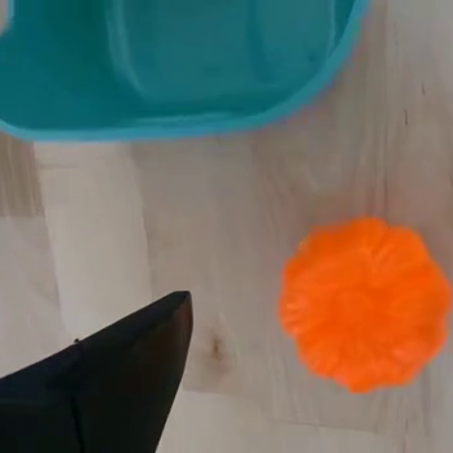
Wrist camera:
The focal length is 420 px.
Query: To grasp the orange ball at [365, 301], what opening width is needed? Answer in inches. Number only.
Result: 1.8
Query: What is the distance between the camera and the orange ball at [365, 301]? Answer in inches. Number only.
Result: 4.3
